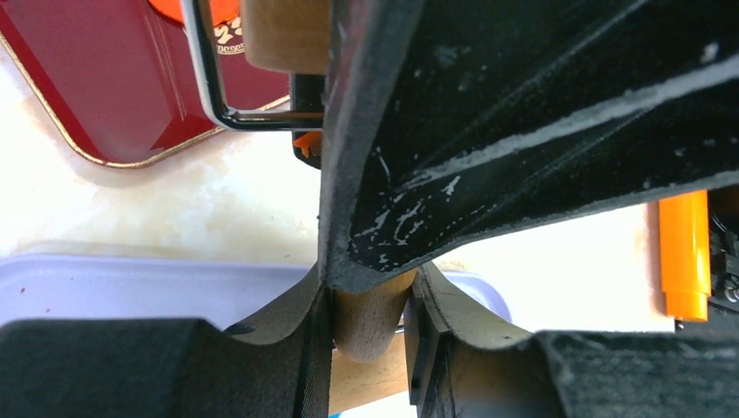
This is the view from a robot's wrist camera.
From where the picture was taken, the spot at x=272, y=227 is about 0.238 m away.
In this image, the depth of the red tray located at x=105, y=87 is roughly 0.229 m.
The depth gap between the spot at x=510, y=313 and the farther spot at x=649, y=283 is 0.053 m.
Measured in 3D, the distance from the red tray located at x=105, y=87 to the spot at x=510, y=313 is 0.304 m.
